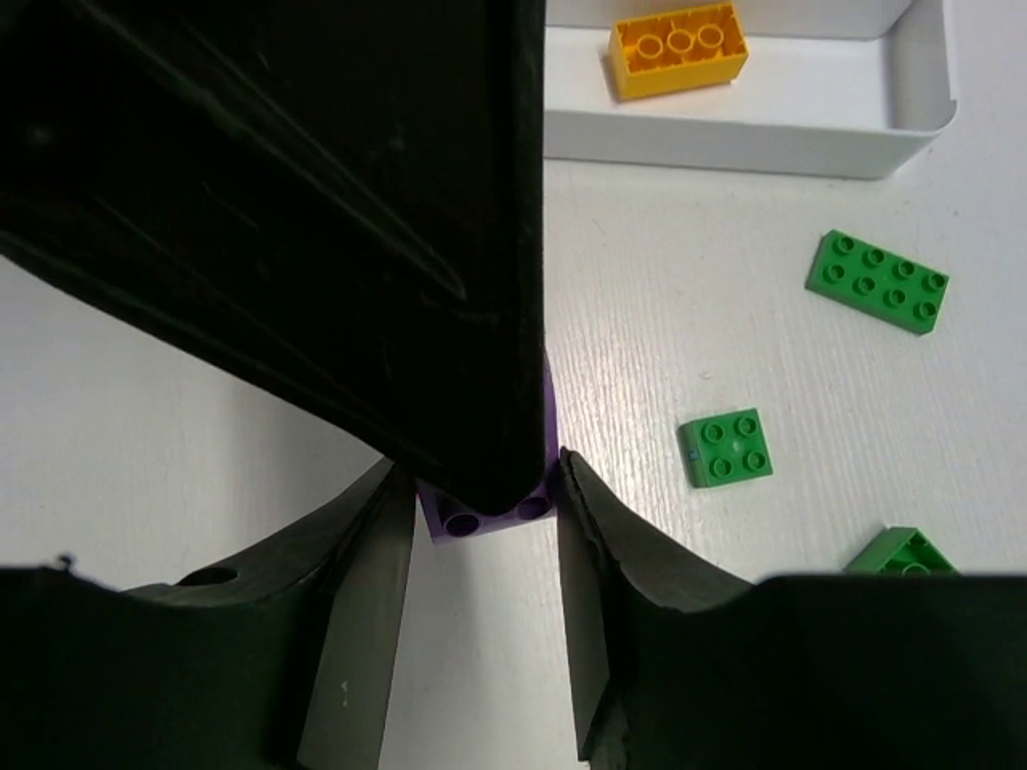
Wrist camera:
Q: Which statement about distance from the camera is true: the small purple studded plastic brick at pixel column 451, row 520 is nearer or the green square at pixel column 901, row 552 is nearer?
A) the green square is nearer
B) the small purple studded plastic brick is nearer
A: B
Q: To make the green square as far from the camera as the small purple studded plastic brick at pixel column 451, row 520, which way would the green square need to move, away from the camera or toward the camera?
A) toward the camera
B) away from the camera
A: A
Q: If this photo were printed on thin paper and held up to a light, would the small purple studded plastic brick at pixel column 451, row 520 look to the right or left of the green square when seen from the front?
A) right
B) left
A: B
Q: Suppose the picture is rotated 270 degrees clockwise. Is the green square then in the top or bottom half?
A) bottom
B) top
A: B
Q: Reading the scene left to right like a line of text, which comes first, the small purple studded plastic brick at pixel column 451, row 520 or the small green brick at pixel column 857, row 273?
A) the small purple studded plastic brick
B) the small green brick
A: A
